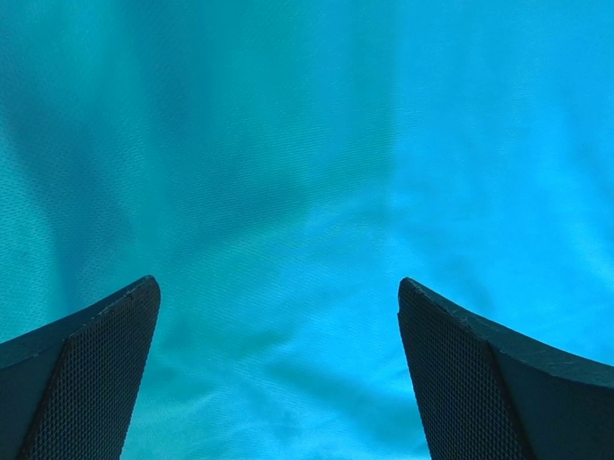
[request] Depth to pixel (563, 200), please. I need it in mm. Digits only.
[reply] 253
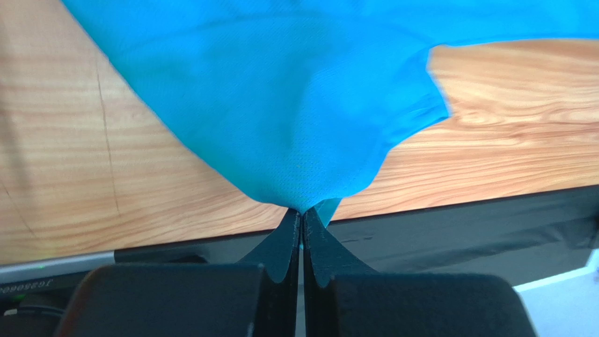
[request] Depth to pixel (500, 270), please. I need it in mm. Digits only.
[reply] 316
